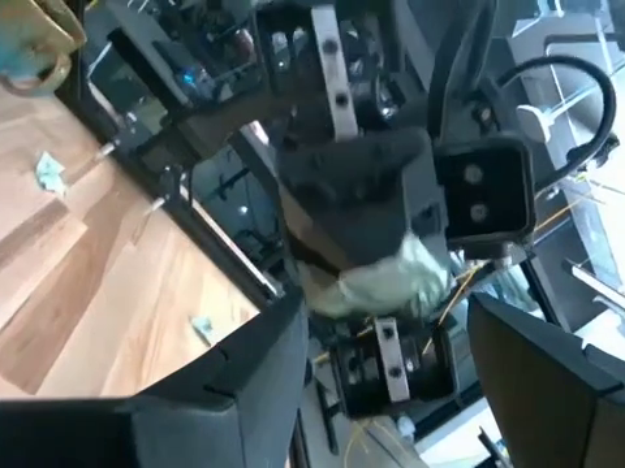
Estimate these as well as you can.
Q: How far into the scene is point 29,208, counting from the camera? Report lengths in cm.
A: Around 42.3 cm.
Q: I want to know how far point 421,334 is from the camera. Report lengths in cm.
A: Around 19.1 cm.
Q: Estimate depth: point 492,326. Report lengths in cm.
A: Around 8.6 cm.
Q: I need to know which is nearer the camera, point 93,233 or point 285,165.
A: Point 285,165.
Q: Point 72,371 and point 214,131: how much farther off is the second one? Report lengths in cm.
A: Around 32.5 cm.
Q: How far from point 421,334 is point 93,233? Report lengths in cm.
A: Around 41.9 cm.
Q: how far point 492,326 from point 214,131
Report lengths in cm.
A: Around 63.4 cm.
